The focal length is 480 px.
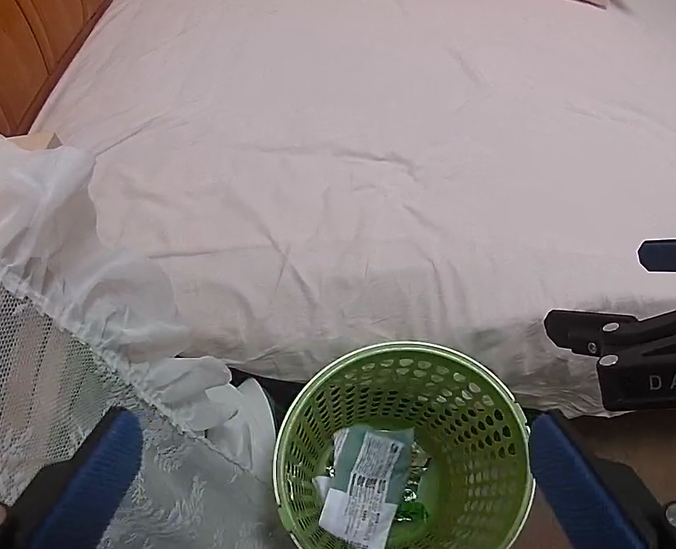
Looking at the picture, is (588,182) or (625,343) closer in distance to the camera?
(625,343)

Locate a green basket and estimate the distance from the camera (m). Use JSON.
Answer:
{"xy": [488, 404], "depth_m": 0.500}

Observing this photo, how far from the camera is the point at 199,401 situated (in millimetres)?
390

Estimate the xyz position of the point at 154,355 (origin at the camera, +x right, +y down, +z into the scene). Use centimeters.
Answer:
(-13.2, 5.8, 32.6)

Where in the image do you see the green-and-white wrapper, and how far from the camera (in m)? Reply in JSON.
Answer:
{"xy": [367, 482], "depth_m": 0.621}

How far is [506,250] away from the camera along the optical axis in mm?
580

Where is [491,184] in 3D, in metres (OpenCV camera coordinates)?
(0.212, -0.125, 0.636)

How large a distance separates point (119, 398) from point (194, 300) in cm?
26.7

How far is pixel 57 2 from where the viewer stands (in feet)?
2.29

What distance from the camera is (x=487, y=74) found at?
76.3cm

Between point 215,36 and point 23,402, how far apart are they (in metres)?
0.78

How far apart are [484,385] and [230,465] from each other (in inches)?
10.81

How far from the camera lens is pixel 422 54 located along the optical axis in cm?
78.4

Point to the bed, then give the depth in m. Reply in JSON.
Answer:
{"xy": [383, 131], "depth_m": 0.684}

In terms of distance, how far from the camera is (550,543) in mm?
862

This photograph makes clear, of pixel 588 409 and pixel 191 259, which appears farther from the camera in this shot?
pixel 588 409

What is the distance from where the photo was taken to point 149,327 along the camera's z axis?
31.8cm

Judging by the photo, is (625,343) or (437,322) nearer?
(625,343)

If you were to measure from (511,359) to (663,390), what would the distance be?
454 millimetres

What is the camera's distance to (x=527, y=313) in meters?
0.54
